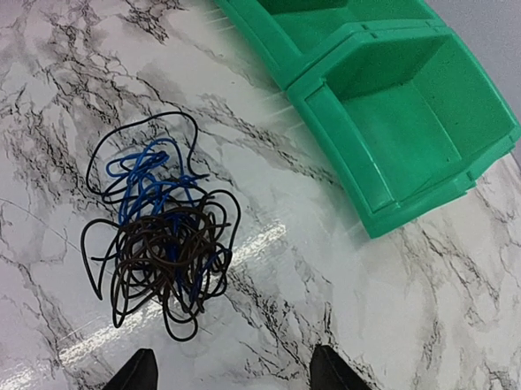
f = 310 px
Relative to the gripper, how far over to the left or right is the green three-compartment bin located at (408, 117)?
Right by 16.8 centimeters
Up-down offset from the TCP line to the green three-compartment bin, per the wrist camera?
Up by 5.8 centimeters
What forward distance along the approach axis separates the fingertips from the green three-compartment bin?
~20.2 centimeters
